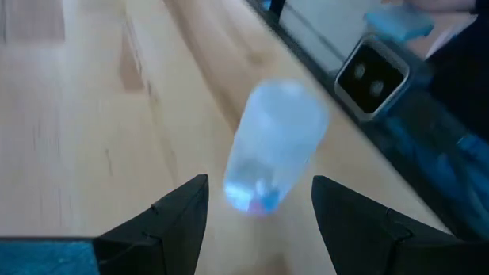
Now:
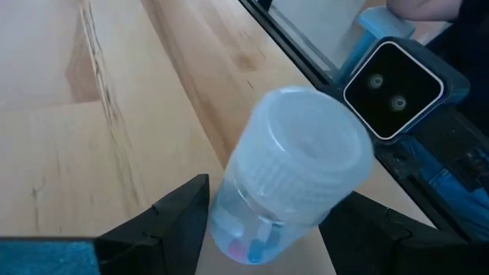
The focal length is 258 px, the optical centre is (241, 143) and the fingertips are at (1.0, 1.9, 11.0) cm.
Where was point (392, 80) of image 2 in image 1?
[372, 68]
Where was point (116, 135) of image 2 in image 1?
[157, 115]
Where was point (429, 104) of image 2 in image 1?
[399, 86]
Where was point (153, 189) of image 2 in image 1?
[185, 154]
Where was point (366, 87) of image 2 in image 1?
[354, 75]
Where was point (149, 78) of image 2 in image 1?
[178, 74]
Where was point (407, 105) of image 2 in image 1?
[385, 88]
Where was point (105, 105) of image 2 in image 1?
[147, 93]
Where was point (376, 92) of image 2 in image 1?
[361, 78]
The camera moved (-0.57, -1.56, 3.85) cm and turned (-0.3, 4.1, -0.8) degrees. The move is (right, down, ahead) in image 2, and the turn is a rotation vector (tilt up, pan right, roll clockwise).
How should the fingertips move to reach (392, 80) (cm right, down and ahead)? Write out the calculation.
In image 1: (372, 68)
Lens distortion: small
Without the rotation = (372, 68) rotated by (0.3, -4.1, 0.8) degrees = (351, 71)
Disparity in x = 351 - 392 = -41 px
Pixels from centre = 351 - 241 = 110 px
Depth = (focal length * move right - pixels from centre * move ahead) / disparity = (258 * (-0.57) - 110 * 3.85) / (-41) = (-147.06 - 423.5) / (-41) = -570.56 / (-41) = 13.9 cm
Right of the camera = (x - centre x) * depth / focal length = (392 - 241) * 13.9 / 258 = 8.1 cm
Down from the camera = (y - centre y) * depth / focal length = (80 - 143) * 13.9 / 258 = -3.4 cm
Offset = (right, down, depth) - fingertips = (8.1, -3.4, 13.9) - (1.0, 1.9, 11.0) = (7.1, -5.3, 2.9) cm
Between the fingers? no
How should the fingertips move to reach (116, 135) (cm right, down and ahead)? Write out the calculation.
In image 1: (157, 115)
Lens distortion: small
Without the rotation = (157, 115) rotated by (0.3, -4.1, 0.8) degrees = (136, 112)
Disparity in y = 112 - 135 = -23 px
Pixels from centre = 112 - 143 = -31 px
Depth = (focal length * move down - pixels from centre * move ahead) / disparity = (258 * (-1.56) - (-31) * 3.85) / (-23) = (-402.48 - (-119.35)) / (-23) = -283.13 / (-23) = 12.3 cm
Right of the camera = (x - centre x) * depth / focal length = (116 - 241) * 12.3 / 258 = -6.0 cm
Down from the camera = (y - centre y) * depth / focal length = (135 - 143) * 12.3 / 258 = -0.4 cm
Offset = (right, down, depth) - fingertips = (-6.0, -0.4, 12.3) - (1.0, 1.9, 11.0) = (-7.0, -2.3, 1.3) cm
Between the fingers? no
